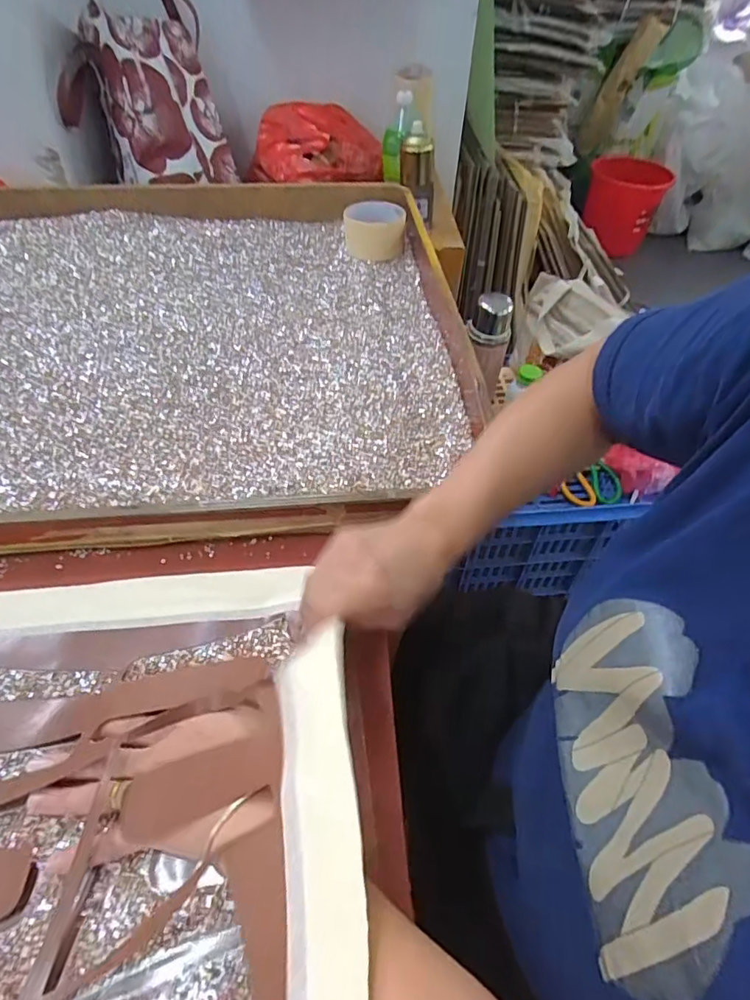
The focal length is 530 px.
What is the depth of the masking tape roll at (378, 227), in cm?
78.1
